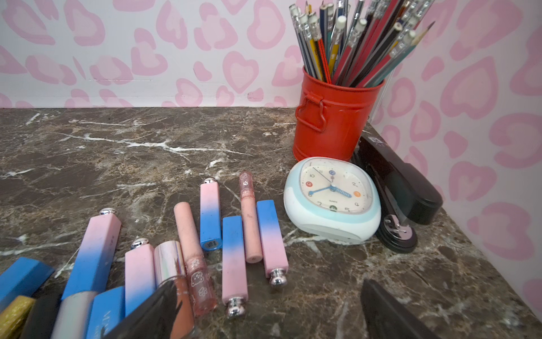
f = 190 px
the red pen cup offset from gripper (L/R) ... 7.3cm right
the red pen cup vertical displacement from TCP boresight, wrist camera ... 3.3cm up
fingertip-to-pink-and-blue lipstick distance ... 8.3cm
the black stapler separation from fingertips ... 16.7cm
TCP lateral offset to the white-and-blue clock ... 6.5cm right
the white-and-blue clock forward separation from the jaw tips along the approach axis ... 10.2cm
the red pen cup forward offset from the gripper tips along the approach axis ... 16.3cm
